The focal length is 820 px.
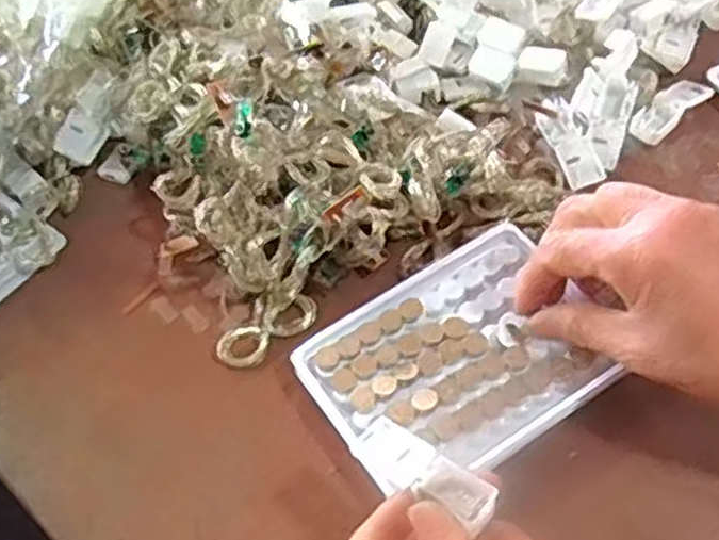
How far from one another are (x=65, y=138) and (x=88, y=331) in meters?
0.126

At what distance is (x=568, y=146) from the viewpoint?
1.479ft

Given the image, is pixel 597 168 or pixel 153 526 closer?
pixel 153 526

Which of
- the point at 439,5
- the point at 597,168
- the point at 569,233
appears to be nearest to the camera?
the point at 569,233

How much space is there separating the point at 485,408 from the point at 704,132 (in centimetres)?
21.3

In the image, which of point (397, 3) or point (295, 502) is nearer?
point (295, 502)

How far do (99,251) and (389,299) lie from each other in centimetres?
17.3

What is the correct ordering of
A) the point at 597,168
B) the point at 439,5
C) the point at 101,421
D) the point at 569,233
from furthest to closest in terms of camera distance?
the point at 439,5
the point at 597,168
the point at 101,421
the point at 569,233

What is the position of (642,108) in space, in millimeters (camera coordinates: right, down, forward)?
(157, -89, 458)

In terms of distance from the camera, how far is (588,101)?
0.460 m

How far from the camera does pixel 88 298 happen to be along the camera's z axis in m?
0.436

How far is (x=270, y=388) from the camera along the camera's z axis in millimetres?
392

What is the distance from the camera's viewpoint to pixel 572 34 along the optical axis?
49.7 cm

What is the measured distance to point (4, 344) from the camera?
42.4 centimetres

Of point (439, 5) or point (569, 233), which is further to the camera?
point (439, 5)

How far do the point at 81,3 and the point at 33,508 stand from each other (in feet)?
1.008

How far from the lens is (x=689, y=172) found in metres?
0.438

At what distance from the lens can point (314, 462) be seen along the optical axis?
14.50 inches

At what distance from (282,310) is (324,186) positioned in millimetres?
65

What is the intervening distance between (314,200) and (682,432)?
7.79 inches

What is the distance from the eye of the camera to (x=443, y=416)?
35.2 cm

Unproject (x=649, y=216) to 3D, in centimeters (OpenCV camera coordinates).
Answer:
(11.4, -2.1, 32.7)

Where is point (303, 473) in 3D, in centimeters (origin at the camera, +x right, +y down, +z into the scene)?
(-2.5, 9.2, 36.6)
